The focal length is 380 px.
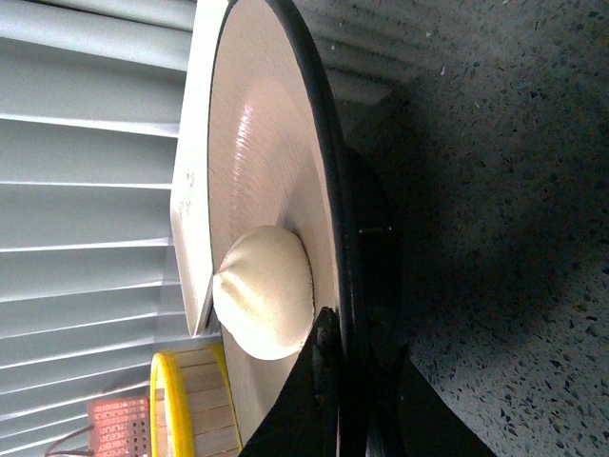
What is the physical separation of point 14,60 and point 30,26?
0.242 feet

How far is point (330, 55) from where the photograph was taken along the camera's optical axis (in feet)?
0.674

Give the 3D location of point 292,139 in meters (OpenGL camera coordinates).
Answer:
(-0.005, 0.041, -0.167)

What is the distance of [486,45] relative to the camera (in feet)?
0.405

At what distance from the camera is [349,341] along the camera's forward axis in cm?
7.6

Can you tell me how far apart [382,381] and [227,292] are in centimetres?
9.9

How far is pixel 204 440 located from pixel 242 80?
259mm

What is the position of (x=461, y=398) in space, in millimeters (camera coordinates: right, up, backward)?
(56, -59, -134)

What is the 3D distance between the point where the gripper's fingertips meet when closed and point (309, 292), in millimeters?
57

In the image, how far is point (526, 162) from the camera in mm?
112

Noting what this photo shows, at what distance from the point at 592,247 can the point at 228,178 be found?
19.7 cm

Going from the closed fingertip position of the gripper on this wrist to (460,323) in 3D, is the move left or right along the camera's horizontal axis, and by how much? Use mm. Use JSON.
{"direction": "right", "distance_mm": 47}

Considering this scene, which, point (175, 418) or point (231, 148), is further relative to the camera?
point (175, 418)

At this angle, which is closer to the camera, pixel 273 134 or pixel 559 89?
pixel 559 89

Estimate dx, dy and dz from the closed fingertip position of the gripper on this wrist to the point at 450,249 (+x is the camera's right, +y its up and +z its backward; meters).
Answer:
(0.045, 0.016, -0.037)

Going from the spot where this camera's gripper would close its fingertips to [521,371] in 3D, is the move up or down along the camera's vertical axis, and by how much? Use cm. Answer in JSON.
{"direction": "down", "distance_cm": 2.0}

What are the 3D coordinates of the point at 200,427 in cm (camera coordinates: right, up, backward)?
(-8.2, -15.3, -29.5)

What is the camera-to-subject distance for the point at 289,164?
176 millimetres

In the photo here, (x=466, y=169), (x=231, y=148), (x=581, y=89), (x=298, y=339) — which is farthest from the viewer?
(x=231, y=148)

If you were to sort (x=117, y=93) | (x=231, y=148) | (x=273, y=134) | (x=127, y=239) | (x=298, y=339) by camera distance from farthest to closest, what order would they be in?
(x=127, y=239) > (x=117, y=93) > (x=231, y=148) > (x=273, y=134) > (x=298, y=339)

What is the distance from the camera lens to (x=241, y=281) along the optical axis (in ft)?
0.511

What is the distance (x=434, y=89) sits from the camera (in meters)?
0.143

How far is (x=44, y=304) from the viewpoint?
827mm

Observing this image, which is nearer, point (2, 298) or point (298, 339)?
point (298, 339)

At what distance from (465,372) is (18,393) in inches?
51.37

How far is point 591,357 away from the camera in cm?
9.8

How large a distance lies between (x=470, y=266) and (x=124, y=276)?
0.853 meters
